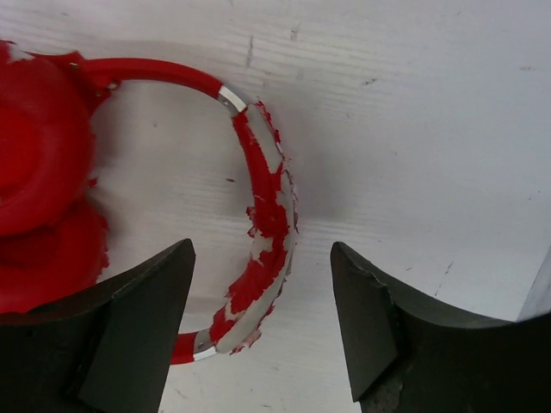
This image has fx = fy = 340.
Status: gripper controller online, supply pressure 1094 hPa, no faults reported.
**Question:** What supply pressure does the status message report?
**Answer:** The reported supply pressure is 1094 hPa.

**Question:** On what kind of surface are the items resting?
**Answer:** They are resting on a flat, pale surface with small marks and scuffs.

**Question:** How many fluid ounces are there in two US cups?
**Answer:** There are 16 US fluid ounces in two US cups.

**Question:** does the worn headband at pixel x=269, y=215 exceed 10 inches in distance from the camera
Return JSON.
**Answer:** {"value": false}

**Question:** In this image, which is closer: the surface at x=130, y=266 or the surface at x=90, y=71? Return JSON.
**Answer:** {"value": "surface at x=90, y=71"}

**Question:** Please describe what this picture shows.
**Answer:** A pair of red headphones with a peeling headband lies on a pale, scuffed surface, with two dark gripper fingers in the foreground.

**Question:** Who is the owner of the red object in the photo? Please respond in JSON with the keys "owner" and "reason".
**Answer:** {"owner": null, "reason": "The photo does not show who owns the object, so this cannot be determined."}

